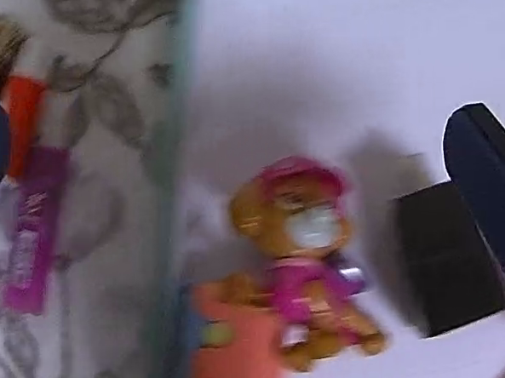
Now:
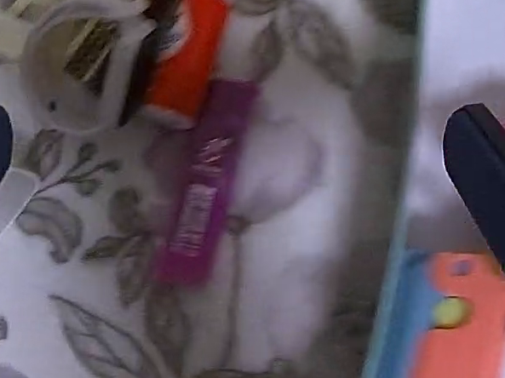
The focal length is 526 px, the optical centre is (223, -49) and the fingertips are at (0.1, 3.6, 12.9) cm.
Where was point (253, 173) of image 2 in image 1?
[69, 221]
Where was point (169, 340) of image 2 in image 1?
[23, 358]
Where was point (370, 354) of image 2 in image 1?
[156, 369]
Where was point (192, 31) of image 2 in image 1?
[14, 109]
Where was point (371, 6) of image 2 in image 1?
[159, 75]
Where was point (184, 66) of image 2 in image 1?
[13, 137]
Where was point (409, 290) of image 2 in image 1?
[181, 315]
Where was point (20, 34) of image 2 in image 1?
out of view
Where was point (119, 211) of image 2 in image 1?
out of view
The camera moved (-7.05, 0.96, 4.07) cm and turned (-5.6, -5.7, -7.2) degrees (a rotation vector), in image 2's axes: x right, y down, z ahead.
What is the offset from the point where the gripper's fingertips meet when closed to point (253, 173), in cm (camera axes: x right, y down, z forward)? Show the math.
Match in image 1: (69, 221)
Lens distortion: too large to triangulate
Depth ≈ 17.8 cm
Right of the camera ≈ 1.1 cm
Down from the camera ≈ 8.0 cm
From the fingertips = (right, down, depth) − fingertips = (1.1, 8.0, 17.8) − (0.1, 3.6, 12.9) = (1.0, 4.4, 4.9) cm
Between the fingers? no
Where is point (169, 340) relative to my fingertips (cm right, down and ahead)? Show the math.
Match in image 1: (23, 358)
Lens distortion: too large to triangulate
Depth ≈ 14.9 cm
Right of the camera ≈ -2.0 cm
Down from the camera ≈ 13.8 cm
From the fingertips = (right, down, depth) − fingertips = (-2.0, 13.8, 14.9) − (0.1, 3.6, 12.9) = (-2.1, 10.2, 2.0) cm
Between the fingers? no
